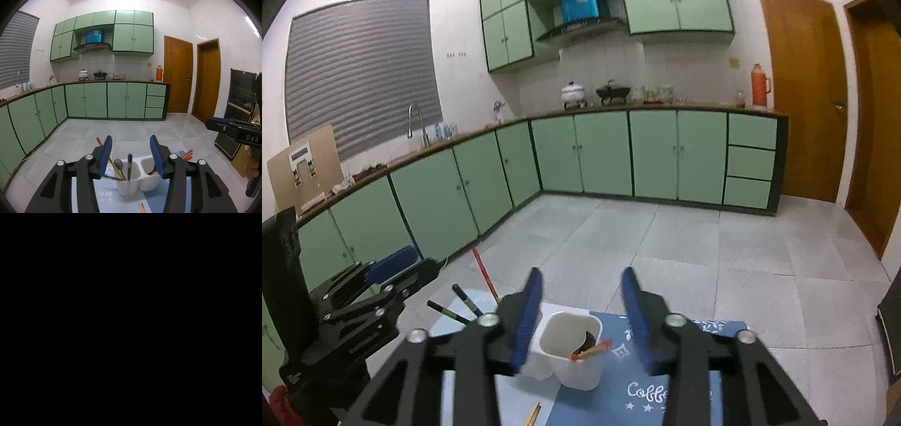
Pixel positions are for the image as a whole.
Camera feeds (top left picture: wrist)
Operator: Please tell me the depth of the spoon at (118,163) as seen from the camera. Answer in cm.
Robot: Approx. 26.0 cm
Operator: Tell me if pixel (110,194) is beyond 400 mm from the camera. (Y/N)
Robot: N
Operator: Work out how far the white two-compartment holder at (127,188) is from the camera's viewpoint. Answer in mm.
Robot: Approx. 230 mm
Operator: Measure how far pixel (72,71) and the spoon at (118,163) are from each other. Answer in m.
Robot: Approx. 2.605 m
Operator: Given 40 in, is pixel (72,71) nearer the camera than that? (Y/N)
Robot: N
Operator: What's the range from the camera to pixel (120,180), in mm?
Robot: Approx. 208 mm
